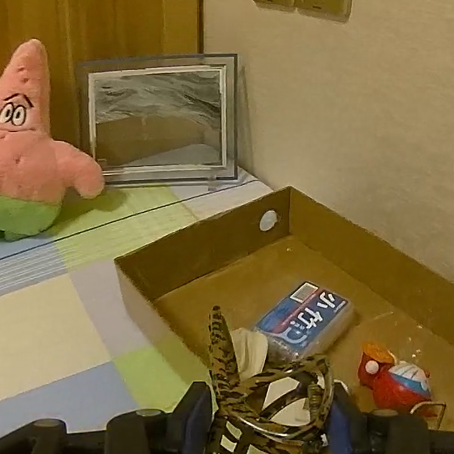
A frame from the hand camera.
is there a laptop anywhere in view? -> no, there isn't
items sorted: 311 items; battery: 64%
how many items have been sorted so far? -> 311 items have been sorted so far.
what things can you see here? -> there's a pink plush toy, a framed picture, a cardboard box, a blue and white packet, a small red and blue toy, a tiger-striped item and a checked cloth.
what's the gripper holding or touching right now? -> it seems to be holding a tiger-striped item, though it's hard to tell exactly what it is.
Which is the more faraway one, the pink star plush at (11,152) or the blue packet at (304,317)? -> pink star plush
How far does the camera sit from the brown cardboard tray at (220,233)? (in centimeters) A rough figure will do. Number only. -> 46
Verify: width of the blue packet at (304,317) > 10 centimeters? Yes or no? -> no
